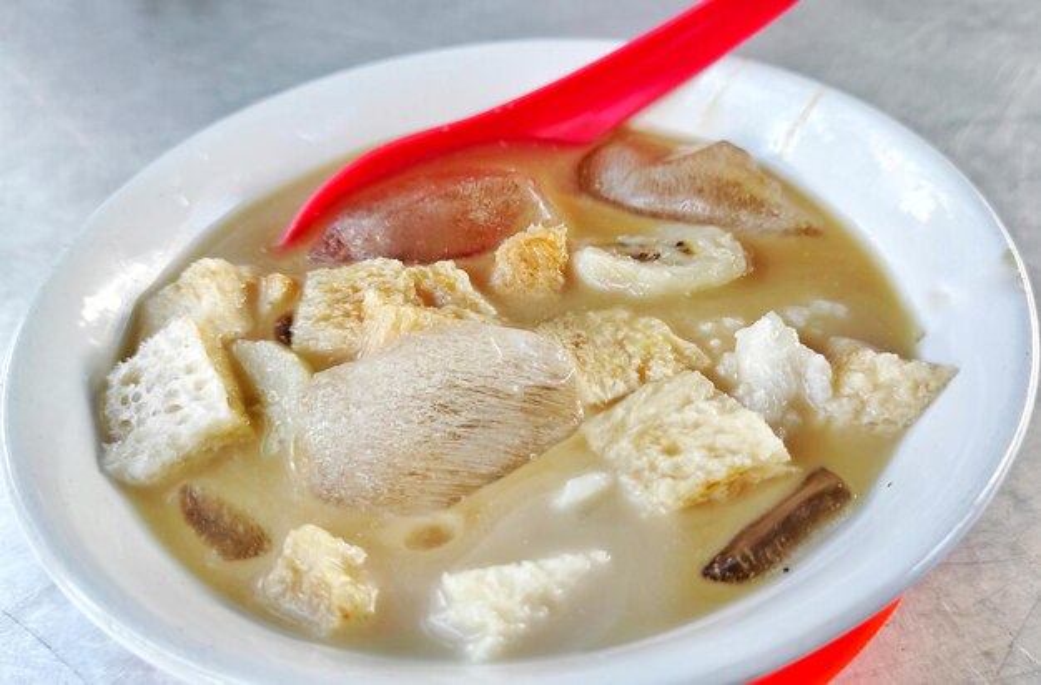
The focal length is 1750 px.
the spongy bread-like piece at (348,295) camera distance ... 35 cm
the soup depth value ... 32 cm
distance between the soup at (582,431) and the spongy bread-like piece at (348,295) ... 6 cm
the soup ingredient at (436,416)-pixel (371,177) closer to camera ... The soup ingredient at (436,416)
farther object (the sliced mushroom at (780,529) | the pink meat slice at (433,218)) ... The pink meat slice
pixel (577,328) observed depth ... 34 cm
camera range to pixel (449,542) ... 30 cm
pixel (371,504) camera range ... 31 cm
